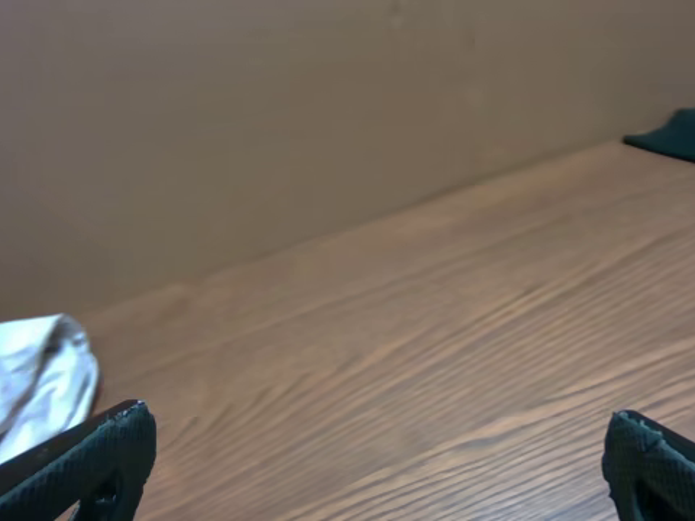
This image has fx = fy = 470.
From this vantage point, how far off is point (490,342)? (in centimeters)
39.4 centimeters

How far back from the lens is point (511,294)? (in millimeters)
441 millimeters

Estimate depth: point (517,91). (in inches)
24.9 inches

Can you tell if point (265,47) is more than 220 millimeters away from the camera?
yes

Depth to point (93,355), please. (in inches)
20.2 inches

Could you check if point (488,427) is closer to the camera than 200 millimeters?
no

